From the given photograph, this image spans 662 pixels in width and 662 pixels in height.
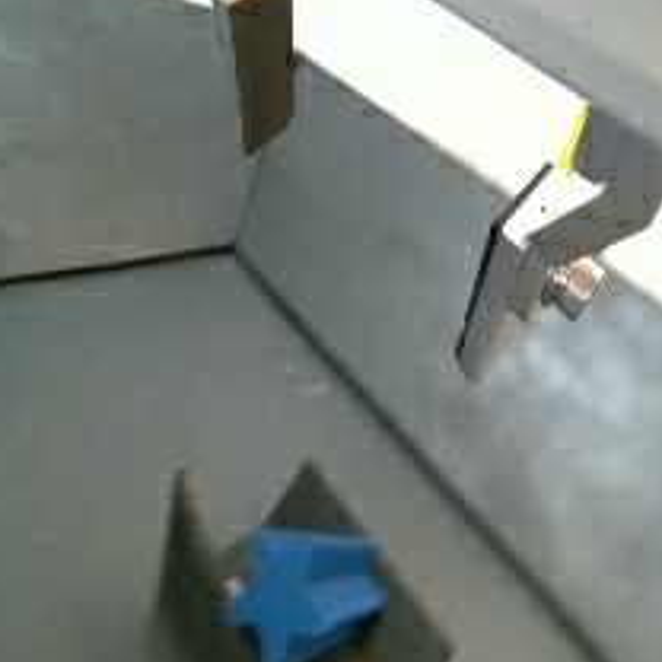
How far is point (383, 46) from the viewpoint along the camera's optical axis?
0.641m

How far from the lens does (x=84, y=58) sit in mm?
447

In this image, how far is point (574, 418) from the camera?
39.0 cm

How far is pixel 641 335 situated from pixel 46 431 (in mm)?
442

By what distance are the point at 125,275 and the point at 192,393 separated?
5.28 inches

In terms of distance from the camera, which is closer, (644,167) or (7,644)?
(644,167)

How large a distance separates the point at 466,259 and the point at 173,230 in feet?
0.940

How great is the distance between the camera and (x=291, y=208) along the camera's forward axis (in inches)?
21.38

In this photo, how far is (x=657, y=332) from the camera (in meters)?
0.396

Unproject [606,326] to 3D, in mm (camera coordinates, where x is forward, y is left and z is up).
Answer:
(408, -226, 3)

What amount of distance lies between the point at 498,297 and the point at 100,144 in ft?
1.436

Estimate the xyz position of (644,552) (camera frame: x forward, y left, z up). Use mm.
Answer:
(348, -220, -116)

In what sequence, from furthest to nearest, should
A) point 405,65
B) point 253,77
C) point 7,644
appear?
point 405,65, point 7,644, point 253,77

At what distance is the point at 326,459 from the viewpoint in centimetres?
38.5

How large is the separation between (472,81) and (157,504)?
1.582ft

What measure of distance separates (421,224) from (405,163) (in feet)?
0.201

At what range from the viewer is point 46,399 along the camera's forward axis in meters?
0.335

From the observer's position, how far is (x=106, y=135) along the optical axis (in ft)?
1.496

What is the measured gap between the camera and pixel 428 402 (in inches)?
16.80

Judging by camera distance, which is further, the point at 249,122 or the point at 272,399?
the point at 272,399

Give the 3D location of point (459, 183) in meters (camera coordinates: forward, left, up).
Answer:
(0.494, -0.128, 0.110)

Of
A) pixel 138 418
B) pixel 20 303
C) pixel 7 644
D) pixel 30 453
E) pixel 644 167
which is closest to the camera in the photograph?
pixel 644 167

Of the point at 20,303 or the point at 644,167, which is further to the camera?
the point at 20,303
